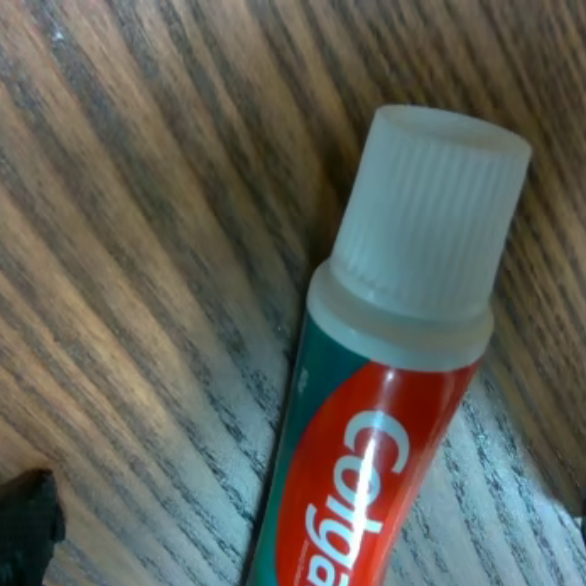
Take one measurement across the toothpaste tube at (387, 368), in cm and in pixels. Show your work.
Actual size ≈ 1.9 cm
Opposite edges: (299, 349), (466, 386)
Size in pixels = √((466 - 299)² + (386 - 349)²) = 171 px
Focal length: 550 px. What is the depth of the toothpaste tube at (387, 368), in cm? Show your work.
Depth = focal length · actual size / size in pixels = 550 · 1.9 / 171 = 6.1 cm
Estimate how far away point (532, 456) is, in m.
0.091
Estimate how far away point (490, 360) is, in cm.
8.2
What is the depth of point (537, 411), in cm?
8.7
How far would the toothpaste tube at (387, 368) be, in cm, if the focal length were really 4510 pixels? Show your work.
Depth = focal length · actual size / size in pixels = 4510 · 1.9 / 171 = 50.1 cm
